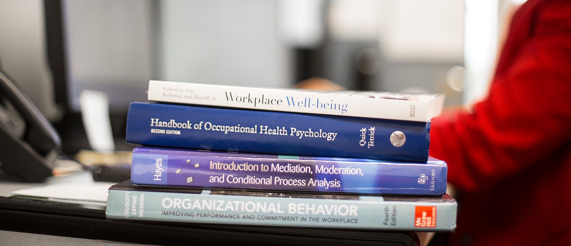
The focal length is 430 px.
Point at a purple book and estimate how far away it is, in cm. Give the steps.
Pixel: (284, 172)
Edge pixels: (133, 165), (444, 178)
Size in the image = sqrt((444 - 133)^2 + (178 - 165)^2) = 311 px
Real size ≈ 24.9 cm
Depth = focal length * real size / size in the image = 430 * 24.9 / 311 = 34.4 cm
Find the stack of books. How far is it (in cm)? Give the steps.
Pixel: (283, 160)
Edge pixels: (135, 152), (446, 166)
Size in the image = sqrt((446 - 135)^2 + (166 - 152)^2) = 311 px
Real size ≈ 25.1 cm
Depth = focal length * real size / size in the image = 430 * 25.1 / 311 = 34.7 cm
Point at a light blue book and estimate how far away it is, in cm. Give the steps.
Pixel: (282, 210)
Edge pixels: (108, 201), (454, 216)
Size in the image = sqrt((454 - 108)^2 + (216 - 201)^2) = 346 px
Real size ≈ 27.0 cm
Depth = focal length * real size / size in the image = 430 * 27.0 / 346 = 33.6 cm
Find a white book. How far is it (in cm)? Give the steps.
Pixel: (303, 101)
Edge pixels: (150, 92), (440, 108)
Size in the image = sqrt((440 - 150)^2 + (108 - 92)^2) = 290 px
Real size ≈ 23.6 cm
Depth = focal length * real size / size in the image = 430 * 23.6 / 290 = 35.0 cm
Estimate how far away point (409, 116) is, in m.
0.34
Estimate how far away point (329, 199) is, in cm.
33.3
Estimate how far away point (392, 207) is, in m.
0.33
